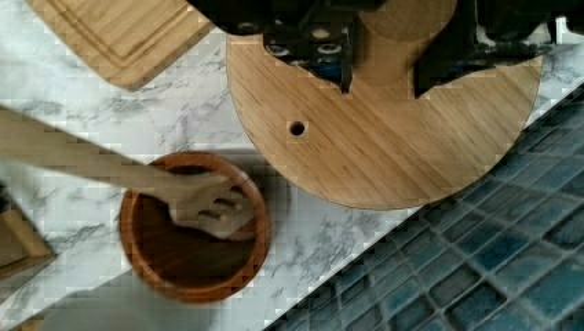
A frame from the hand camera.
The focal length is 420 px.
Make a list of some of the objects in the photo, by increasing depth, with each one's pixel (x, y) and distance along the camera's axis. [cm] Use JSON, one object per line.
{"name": "brown wooden bowl", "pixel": [183, 265], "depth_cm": 28.3}
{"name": "wooden fork", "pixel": [210, 203], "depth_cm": 30.9}
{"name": "rectangular wooden cutting board", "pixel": [127, 43], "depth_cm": 37.2}
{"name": "wooden tray", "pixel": [18, 233], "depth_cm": 38.7}

